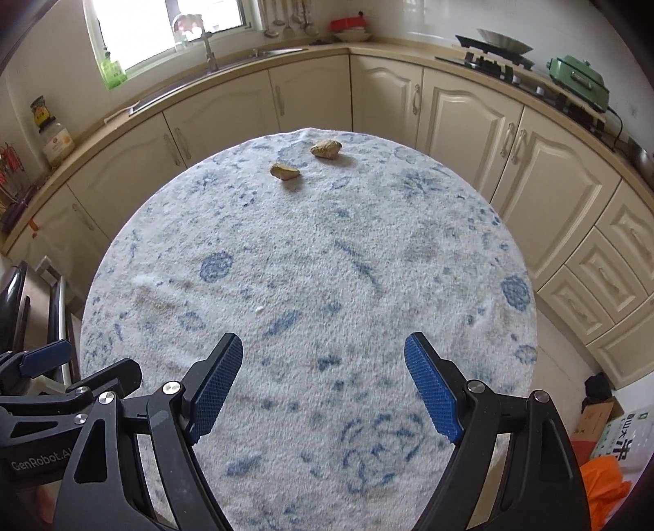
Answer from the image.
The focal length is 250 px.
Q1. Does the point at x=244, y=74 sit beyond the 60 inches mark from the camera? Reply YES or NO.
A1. NO

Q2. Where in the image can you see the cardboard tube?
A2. I can't find the cardboard tube in this picture.

